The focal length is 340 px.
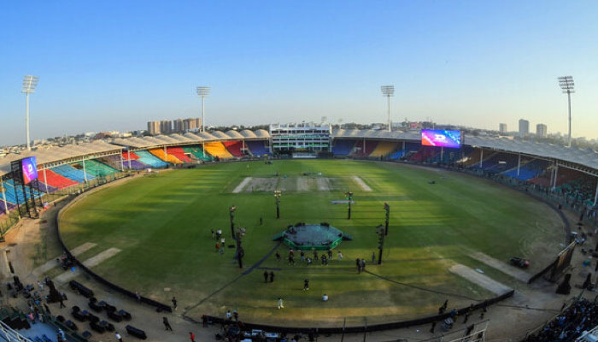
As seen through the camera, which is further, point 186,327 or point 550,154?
point 550,154

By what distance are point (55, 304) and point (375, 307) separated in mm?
19730

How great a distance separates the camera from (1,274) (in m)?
25.4

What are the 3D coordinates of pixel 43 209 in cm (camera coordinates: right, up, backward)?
(-3180, -474, -4219)

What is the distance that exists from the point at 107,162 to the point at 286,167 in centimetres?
3803

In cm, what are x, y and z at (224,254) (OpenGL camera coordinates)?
(-616, -686, -2786)

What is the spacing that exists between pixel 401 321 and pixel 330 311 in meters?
3.98

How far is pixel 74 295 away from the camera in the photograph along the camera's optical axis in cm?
2231

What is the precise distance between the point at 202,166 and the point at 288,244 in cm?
5549

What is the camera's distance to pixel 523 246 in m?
28.6

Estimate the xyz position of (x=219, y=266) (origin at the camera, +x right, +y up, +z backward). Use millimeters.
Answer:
(-6106, -7281, -25859)

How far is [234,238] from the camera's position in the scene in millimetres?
31219

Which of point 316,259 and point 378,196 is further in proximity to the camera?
point 378,196

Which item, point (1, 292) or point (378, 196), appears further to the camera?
point (378, 196)

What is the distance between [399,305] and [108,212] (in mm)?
35445

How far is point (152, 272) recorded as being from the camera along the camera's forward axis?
24.9 m

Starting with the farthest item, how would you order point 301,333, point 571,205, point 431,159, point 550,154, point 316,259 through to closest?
point 431,159 → point 550,154 → point 571,205 → point 316,259 → point 301,333

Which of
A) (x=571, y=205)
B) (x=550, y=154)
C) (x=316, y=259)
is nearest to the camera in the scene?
(x=316, y=259)

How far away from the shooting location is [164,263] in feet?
86.4

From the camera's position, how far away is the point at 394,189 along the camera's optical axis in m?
51.0

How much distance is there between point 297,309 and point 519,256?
18.7 m

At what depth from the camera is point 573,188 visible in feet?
154

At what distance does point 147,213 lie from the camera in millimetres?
39812
